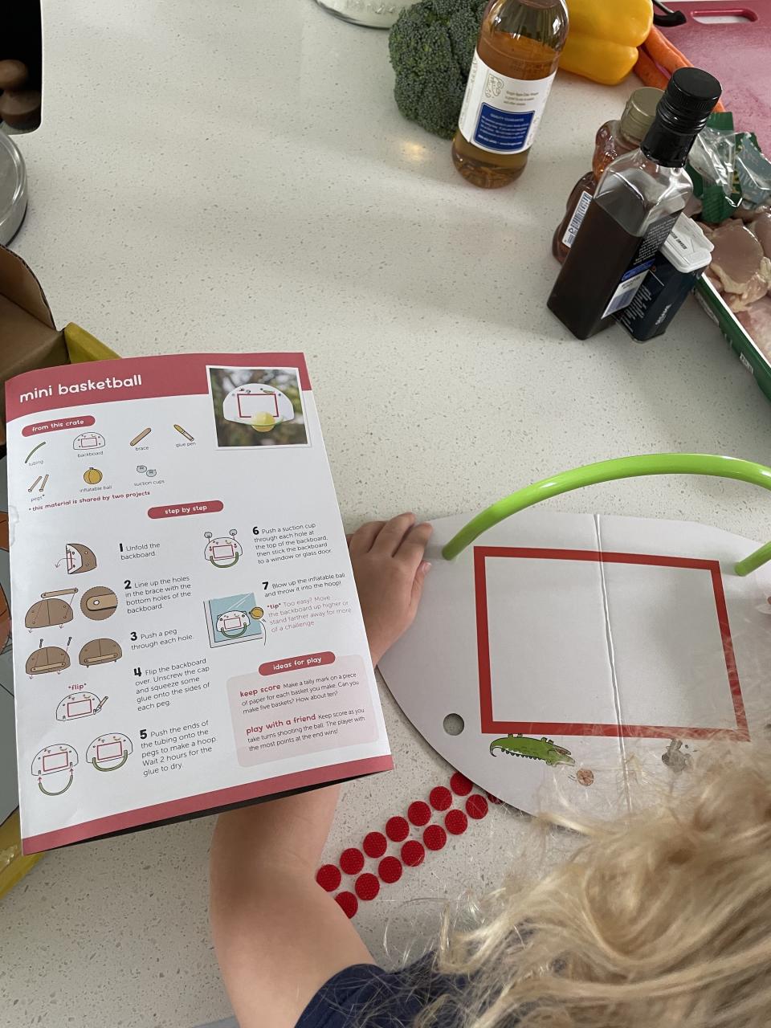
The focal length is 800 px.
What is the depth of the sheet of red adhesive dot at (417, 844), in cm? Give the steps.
Edges: (332, 897), (477, 788)
Physical size ≈ 11.7 cm
Size in pixels = √((477 − 332)² + (897 − 788)²) = 181 px
Distance = focal length × physical size ÷ size in pixels = 800 × 11.7 ÷ 181 = 51.7 cm
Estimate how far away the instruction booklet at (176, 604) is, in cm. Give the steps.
Edges: (192, 355), (192, 817)
Physical size ≈ 26.9 cm
Size in pixels = 817 − 355 = 462 px
Distance = focal length × physical size ÷ size in pixels = 800 × 26.9 ÷ 462 = 46.6 cm
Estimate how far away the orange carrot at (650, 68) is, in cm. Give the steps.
Edges: (637, 60), (666, 86)
Physical size ≈ 4.4 cm
Size in pixels = √((666 − 637)² + (86 − 60)²) = 39 px
Distance = focal length × physical size ÷ size in pixels = 800 × 4.4 ÷ 39 = 90.3 cm
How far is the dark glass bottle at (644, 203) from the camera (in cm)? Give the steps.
Edges: (708, 72), (564, 328)
Physical size ≈ 23.4 cm
Size in pixels = √((708 − 564)² + (328 − 72)²) = 294 px
Distance = focal length × physical size ÷ size in pixels = 800 × 23.4 ÷ 294 = 63.7 cm
